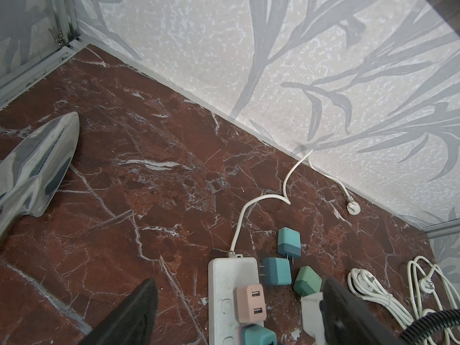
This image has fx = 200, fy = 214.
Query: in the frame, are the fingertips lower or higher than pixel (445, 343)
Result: higher
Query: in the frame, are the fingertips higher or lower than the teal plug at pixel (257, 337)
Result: higher
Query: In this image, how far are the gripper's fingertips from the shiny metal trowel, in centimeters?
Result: 32.3
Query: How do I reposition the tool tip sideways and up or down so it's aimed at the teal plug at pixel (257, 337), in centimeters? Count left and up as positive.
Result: (-2.1, -18.0)
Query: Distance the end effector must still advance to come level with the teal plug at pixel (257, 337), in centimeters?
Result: 6.9
